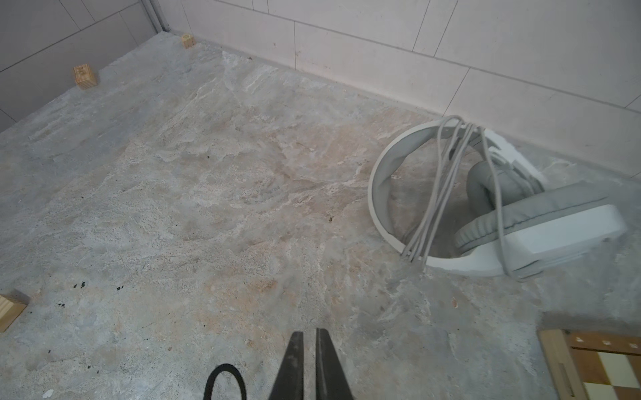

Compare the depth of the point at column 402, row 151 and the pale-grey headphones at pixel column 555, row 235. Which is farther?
The point at column 402, row 151
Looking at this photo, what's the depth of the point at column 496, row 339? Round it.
0.25 metres
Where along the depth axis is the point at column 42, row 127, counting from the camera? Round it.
0.41 metres
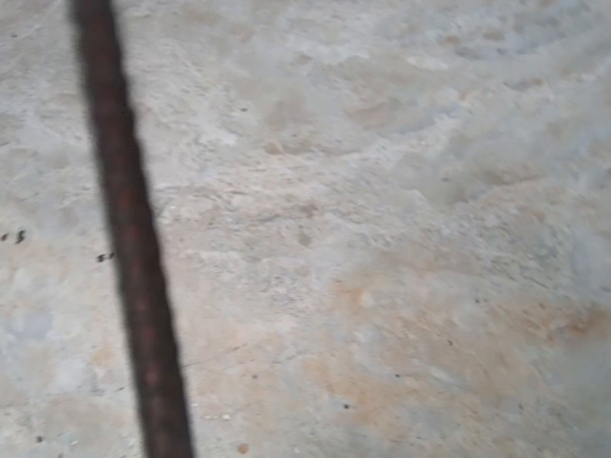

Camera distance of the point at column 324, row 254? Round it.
0.19 metres
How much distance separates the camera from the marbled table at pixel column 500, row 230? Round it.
0.19 metres
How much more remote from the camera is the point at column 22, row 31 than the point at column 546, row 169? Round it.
0.06 metres
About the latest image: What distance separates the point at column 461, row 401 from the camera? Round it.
0.16 metres
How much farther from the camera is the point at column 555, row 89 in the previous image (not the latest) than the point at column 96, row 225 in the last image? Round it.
0.15 metres
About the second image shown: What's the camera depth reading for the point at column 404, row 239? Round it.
0.19 metres
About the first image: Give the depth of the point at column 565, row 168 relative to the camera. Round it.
0.37 metres
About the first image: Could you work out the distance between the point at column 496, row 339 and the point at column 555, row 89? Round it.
0.36 metres
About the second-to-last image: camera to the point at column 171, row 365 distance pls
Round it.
0.24 metres
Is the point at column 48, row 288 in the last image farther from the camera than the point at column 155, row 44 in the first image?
No
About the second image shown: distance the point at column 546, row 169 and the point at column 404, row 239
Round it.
0.06 metres
